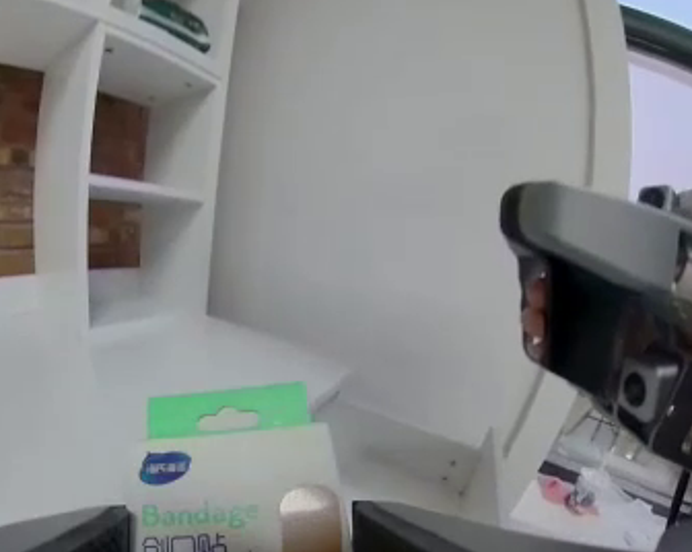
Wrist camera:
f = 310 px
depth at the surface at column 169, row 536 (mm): 55
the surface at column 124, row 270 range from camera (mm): 659
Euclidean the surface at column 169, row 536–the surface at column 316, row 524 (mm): 42
